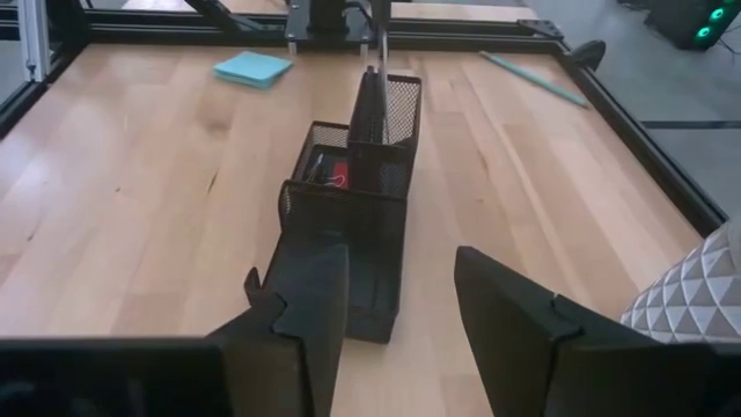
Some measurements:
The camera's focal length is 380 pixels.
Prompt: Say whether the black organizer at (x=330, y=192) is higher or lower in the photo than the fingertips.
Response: Higher.

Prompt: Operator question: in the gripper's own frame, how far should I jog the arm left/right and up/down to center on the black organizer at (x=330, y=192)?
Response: 4.0 cm to the left and 3.1 cm down.

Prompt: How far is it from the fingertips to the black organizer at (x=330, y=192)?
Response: 17.5 cm.

